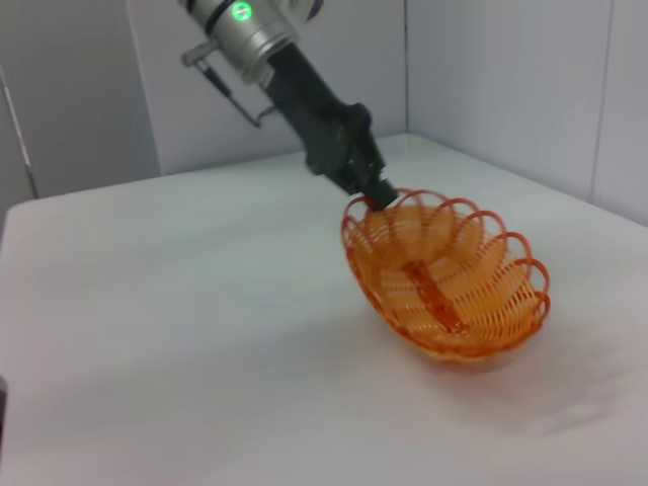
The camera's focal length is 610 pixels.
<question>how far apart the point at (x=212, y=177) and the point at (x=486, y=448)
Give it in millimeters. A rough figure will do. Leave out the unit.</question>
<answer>605</answer>
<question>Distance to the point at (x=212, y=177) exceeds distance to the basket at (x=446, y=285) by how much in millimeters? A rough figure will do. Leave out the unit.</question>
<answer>400</answer>
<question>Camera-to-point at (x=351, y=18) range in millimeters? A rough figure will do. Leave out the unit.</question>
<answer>889</answer>
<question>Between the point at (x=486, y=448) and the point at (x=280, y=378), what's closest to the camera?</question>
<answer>point at (x=486, y=448)</answer>
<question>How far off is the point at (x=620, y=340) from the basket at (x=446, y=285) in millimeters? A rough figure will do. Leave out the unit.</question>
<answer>122</answer>
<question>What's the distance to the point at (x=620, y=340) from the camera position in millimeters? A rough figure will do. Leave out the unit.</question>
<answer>423</answer>
